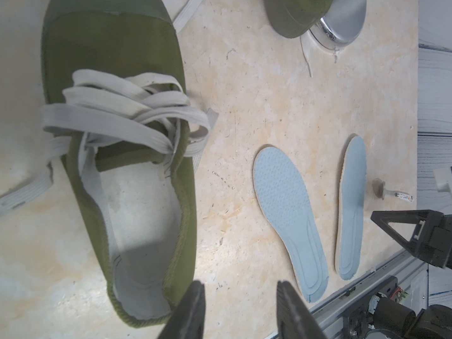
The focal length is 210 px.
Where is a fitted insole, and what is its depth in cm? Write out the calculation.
Position in the image: (281, 192)
Edges: (266, 147), (317, 300)
Size in the image = sqrt((317 - 266)**2 + (300 - 147)**2) = 161 px
Actual size ~ 24.6 cm
Depth = focal length * actual size / size in the image = 210 * 24.6 / 161 = 32.1 cm
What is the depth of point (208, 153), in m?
0.240
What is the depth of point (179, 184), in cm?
14.5
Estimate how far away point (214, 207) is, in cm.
24.7
